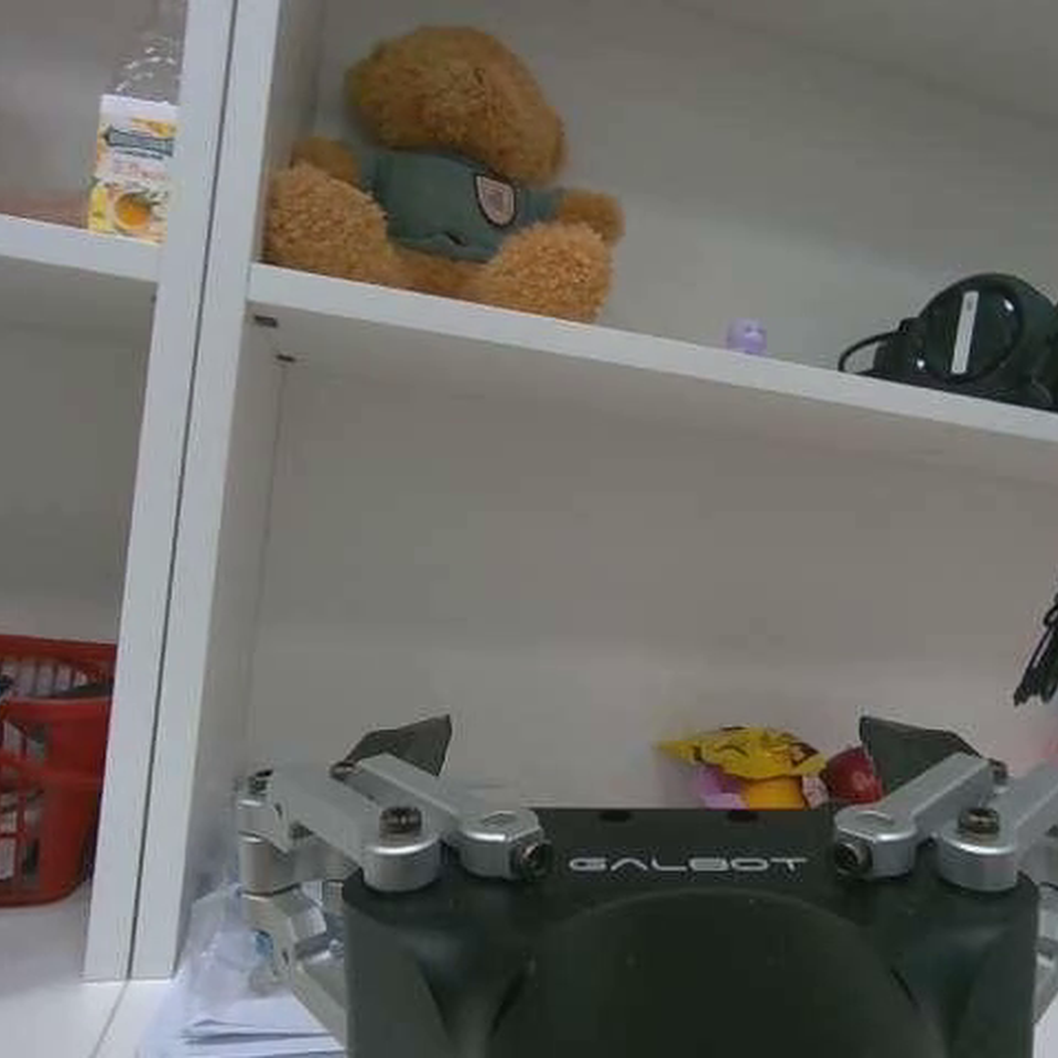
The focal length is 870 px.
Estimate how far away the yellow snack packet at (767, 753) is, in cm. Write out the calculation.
True size ≈ 12.0 cm
Opposite edges: (673, 753), (821, 753)
Apparent size = 821 - 673 = 148 px
Distance = focal length · true size / apparent size = 870 · 12.0 / 148 = 70.5 cm
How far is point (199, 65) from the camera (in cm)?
39.4
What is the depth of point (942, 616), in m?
0.814
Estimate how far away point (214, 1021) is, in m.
0.364
